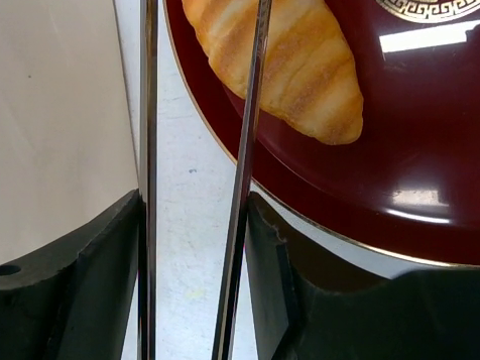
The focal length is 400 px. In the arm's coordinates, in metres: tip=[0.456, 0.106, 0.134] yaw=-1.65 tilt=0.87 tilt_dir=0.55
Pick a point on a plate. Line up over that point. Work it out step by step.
Plate: at (453, 160)
Spot straight below the gripper: (307, 152)
Error right in the picture ~ 0.076 m
Error up in the picture ~ 0.005 m (measured in the arm's xy plane; from this camera angle, the point appears below the landing spot)
Picture right, in the arm's axes = (cos(yaw), sin(yaw)) = (cos(-1.65), sin(-1.65)) = (-0.079, -0.997)
Picture up, in the arm's axes = (-sin(yaw), cos(yaw)) = (0.997, -0.079)
Move = error right * picture right + error up * picture up = 0.076 * (-0.079, -0.997) + 0.005 * (0.997, -0.079) = (-0.001, -0.076) m
Goal = tip + move = (0.456, 0.106) + (-0.001, -0.076) = (0.455, 0.030) m
Length of the move = sqrt((-0.001)**2 + (-0.076)**2) = 0.076 m
Lined up to begin with (within 0.02 m)? 0.076 >= 0.02, so no
